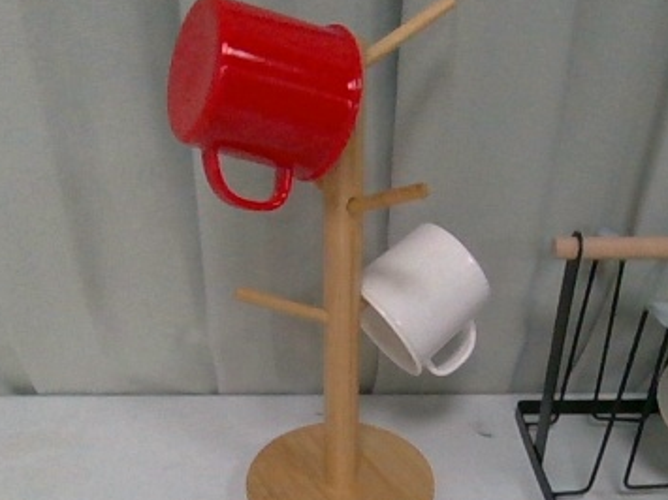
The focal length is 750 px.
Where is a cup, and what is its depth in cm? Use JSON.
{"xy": [266, 85], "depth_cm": 32.1}
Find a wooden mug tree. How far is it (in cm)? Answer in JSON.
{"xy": [334, 484], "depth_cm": 49.4}
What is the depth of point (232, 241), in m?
0.497
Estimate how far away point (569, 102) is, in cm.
46.2
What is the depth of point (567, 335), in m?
0.546
